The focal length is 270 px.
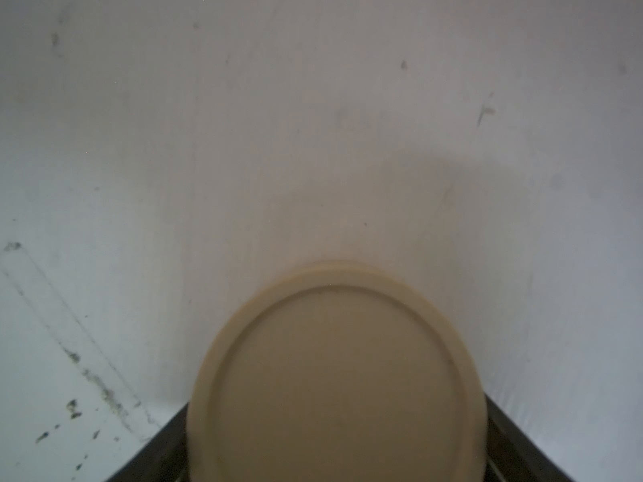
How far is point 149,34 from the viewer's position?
0.278ft

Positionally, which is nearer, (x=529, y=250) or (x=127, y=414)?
(x=529, y=250)

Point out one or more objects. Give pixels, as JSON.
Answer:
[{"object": "beige round lid", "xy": [337, 376]}]

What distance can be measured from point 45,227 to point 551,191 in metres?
0.16

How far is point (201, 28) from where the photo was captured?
83 millimetres

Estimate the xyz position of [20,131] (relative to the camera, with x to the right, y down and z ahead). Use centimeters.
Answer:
(-9.5, -3.3, 9.3)

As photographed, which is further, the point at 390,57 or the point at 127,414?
the point at 127,414

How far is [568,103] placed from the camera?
0.244ft

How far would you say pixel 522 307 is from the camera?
0.274 ft

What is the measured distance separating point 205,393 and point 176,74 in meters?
0.09

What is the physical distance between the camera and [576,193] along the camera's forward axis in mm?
77

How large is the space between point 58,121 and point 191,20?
0.170 ft

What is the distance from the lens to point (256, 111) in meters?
0.09

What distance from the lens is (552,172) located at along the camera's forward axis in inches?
3.04

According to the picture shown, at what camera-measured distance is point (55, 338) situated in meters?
0.10

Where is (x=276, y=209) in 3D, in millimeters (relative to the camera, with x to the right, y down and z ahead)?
(-14, -9, 88)

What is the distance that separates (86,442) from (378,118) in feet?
0.50
